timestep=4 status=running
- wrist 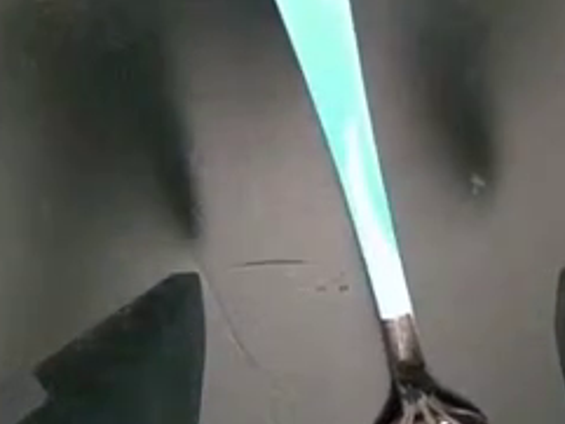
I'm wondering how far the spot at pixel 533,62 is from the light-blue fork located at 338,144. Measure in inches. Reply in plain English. About 1.2in.
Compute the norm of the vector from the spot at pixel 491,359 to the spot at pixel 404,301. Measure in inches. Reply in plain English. Somewhere around 0.9in.
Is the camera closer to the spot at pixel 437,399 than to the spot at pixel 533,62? No.
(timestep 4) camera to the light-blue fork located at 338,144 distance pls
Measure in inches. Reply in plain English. Depth: 4.4in.
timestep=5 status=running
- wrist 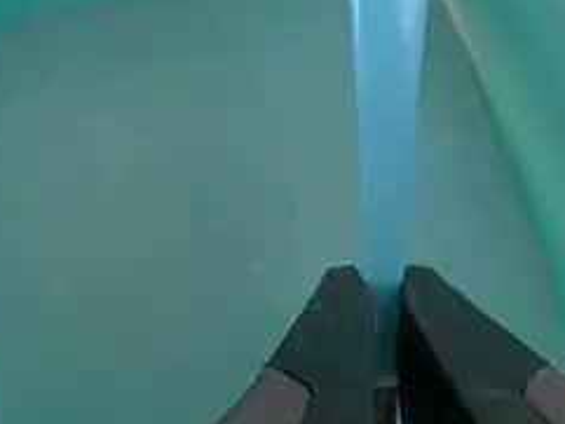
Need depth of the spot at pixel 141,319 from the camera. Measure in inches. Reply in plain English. Maybe 5.6in.
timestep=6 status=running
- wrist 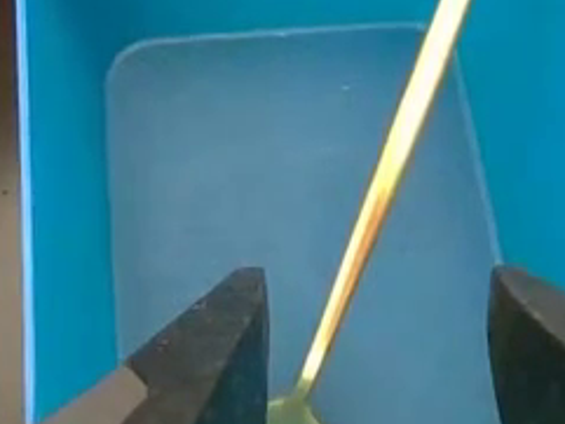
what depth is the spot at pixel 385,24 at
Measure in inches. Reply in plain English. It's roughly 9.2in from the lens.
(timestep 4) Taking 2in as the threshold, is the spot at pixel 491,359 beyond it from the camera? Yes.
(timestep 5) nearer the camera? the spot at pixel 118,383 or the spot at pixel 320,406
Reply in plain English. Going with the spot at pixel 320,406.
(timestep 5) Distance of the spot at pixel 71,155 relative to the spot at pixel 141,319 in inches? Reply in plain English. Looks like 1.3in.
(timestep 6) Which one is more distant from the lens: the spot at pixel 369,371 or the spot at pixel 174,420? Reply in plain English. The spot at pixel 369,371, I'd say.
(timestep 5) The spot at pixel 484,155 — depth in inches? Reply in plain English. Approximately 6.2in.
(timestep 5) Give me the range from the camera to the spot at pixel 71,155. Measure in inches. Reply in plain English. The spot at pixel 71,155 sits about 5.7in away.
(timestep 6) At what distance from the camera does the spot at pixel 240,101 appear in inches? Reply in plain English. Estimated at 8.8in.
